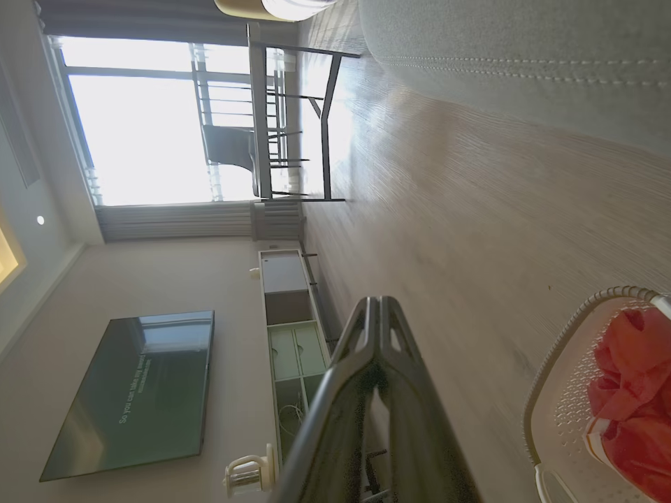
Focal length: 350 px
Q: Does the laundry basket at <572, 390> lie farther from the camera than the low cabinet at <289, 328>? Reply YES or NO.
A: NO.
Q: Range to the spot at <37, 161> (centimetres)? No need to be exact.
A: 325 centimetres.
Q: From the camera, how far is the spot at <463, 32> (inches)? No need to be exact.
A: 9 inches.
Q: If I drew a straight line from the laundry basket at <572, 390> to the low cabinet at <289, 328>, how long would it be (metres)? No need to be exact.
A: 1.89 metres.
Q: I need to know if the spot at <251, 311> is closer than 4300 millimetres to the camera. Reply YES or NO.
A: YES.
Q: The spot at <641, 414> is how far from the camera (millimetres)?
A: 350 millimetres.
